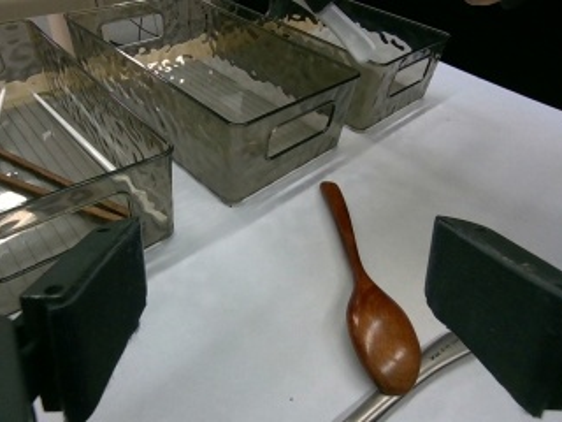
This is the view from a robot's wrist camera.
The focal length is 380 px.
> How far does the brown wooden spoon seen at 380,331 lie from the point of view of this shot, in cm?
22.5
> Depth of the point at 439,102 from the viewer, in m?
0.496
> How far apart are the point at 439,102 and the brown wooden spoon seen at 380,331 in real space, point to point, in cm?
37.0
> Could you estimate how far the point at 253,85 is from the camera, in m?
0.446
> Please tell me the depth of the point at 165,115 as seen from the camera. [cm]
31.0
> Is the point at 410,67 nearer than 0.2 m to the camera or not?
no
